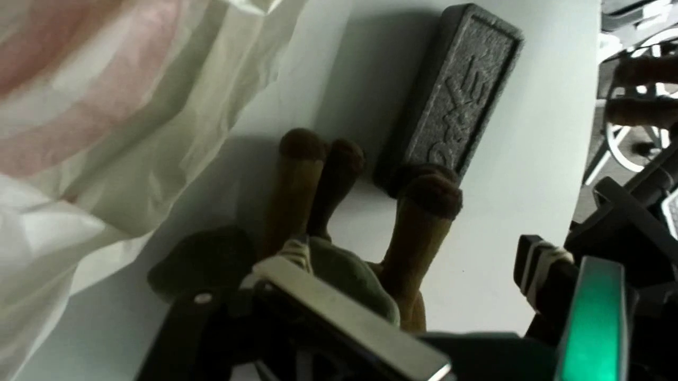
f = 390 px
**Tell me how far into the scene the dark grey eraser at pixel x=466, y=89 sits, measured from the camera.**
243 mm

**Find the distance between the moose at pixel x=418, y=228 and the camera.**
208 mm

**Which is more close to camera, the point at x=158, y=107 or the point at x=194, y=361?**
the point at x=194, y=361

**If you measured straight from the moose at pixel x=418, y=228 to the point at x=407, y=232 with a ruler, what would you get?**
7 mm

